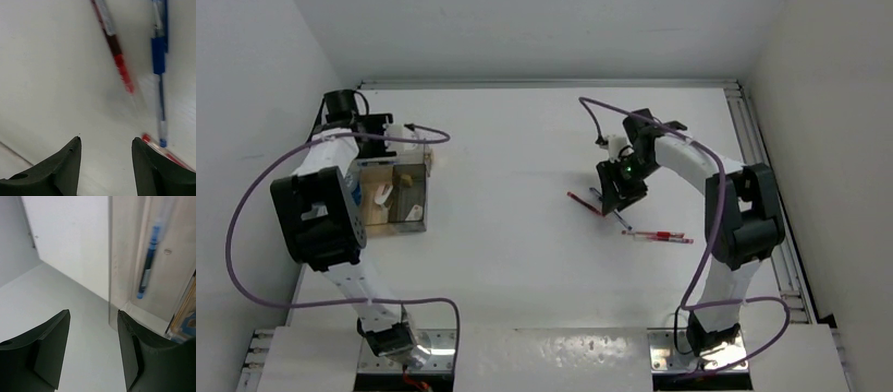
Prompt: how far is the red pen at [113, 45] away from the gripper tips
A. 81 millimetres
B. 115 millimetres
C. 57 millimetres
Response: A

Prompt: Do I correct left or right to get aligned with the blue pen at [160, 59]?
A. left
B. right
Response: B

Prompt: How far in the gripper's pointing direction does the blue pen at [160, 59] lie beyond the fingertips?
A. 50 millimetres
B. 76 millimetres
C. 32 millimetres
Response: A

